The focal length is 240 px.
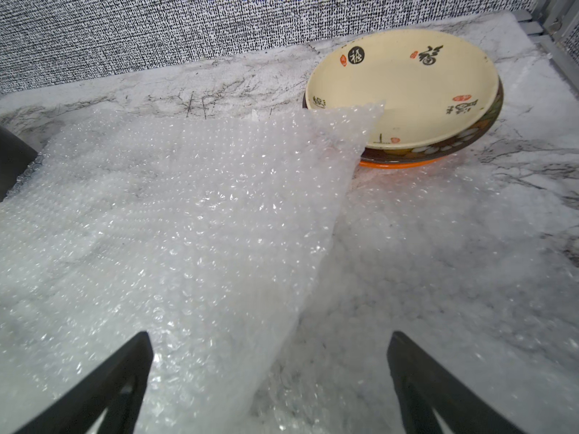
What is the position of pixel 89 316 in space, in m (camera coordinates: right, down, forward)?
(-0.165, 0.077, 0.189)

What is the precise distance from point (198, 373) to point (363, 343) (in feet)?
0.36

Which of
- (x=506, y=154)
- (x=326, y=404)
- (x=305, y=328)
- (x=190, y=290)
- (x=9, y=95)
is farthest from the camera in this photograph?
(x=9, y=95)

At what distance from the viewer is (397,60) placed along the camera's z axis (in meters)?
0.26

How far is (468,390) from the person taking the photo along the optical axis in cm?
7.1

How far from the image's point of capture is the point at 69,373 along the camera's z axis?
0.17 m

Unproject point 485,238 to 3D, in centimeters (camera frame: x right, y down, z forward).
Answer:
(13.5, 1.4, 18.1)

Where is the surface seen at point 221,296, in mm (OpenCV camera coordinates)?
(-53, 56, 183)

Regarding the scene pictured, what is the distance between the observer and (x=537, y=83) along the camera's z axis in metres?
0.25

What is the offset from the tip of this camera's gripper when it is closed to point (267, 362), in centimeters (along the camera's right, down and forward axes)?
(-0.7, 4.0, 6.3)

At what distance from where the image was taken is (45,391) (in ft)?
0.55

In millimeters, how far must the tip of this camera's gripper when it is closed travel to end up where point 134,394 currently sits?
50

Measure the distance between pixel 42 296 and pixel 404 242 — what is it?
313mm

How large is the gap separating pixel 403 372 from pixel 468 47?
264mm

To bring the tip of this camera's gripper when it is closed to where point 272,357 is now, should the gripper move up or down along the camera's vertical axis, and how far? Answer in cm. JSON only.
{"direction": "down", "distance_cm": 3.7}

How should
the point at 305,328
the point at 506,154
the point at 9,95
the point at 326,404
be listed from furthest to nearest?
the point at 9,95 > the point at 506,154 > the point at 305,328 > the point at 326,404

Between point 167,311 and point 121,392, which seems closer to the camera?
point 121,392

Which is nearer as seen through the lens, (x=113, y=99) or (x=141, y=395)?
(x=141, y=395)

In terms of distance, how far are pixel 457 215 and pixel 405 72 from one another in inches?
5.97

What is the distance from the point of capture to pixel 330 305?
0.17 metres

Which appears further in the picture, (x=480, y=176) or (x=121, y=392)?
(x=480, y=176)

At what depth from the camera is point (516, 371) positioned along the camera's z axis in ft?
0.47

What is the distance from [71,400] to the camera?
0.198 feet

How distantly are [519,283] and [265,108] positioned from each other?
0.883ft

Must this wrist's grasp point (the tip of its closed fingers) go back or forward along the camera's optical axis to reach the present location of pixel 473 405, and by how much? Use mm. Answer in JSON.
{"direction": "back", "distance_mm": 30}

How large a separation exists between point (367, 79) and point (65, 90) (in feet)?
1.69

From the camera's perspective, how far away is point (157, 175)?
0.26 m
